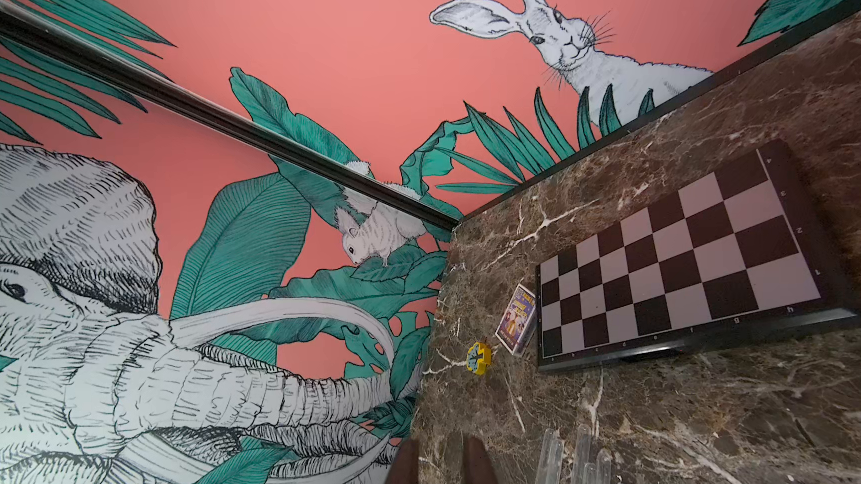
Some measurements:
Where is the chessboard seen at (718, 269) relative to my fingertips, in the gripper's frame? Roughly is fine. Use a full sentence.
The gripper should go 24 cm right, 5 cm down and 19 cm forward.

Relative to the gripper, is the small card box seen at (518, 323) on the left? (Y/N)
N

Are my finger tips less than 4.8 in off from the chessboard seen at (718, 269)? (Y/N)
N

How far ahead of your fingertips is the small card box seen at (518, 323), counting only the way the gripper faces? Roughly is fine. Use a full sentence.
Moving straight along its axis, the tool tip reaches the level of the small card box seen at (518, 323) after 35 cm.

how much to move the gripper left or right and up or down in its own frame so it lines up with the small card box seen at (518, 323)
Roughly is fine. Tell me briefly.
Shift 12 cm right and 22 cm down.

